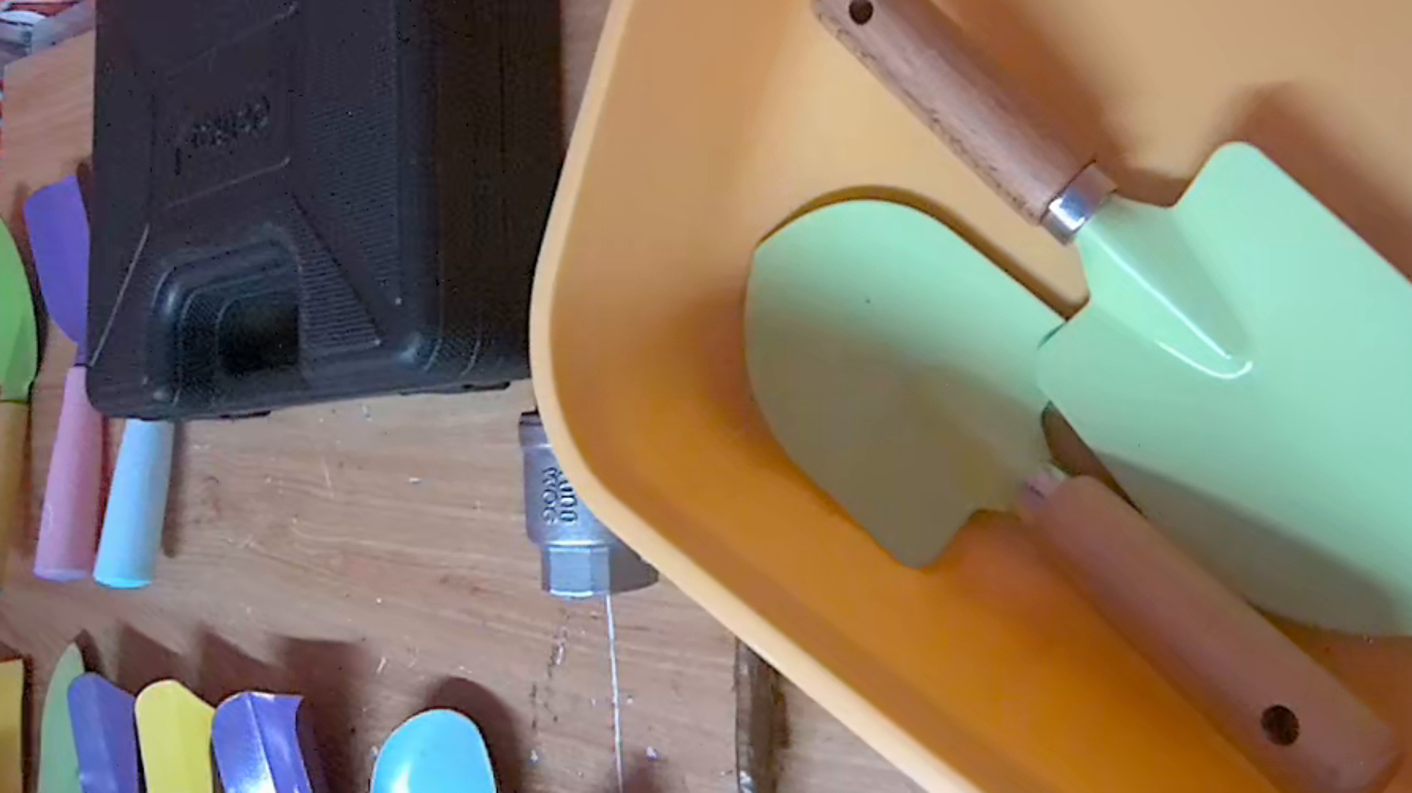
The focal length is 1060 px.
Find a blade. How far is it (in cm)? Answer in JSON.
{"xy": [900, 332], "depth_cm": 28.6}
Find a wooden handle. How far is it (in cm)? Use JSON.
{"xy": [1248, 675], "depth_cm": 21.0}
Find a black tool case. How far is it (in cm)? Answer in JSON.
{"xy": [320, 188], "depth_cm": 35.5}
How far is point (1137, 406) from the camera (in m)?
0.25
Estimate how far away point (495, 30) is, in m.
0.36
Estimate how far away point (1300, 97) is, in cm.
23.6
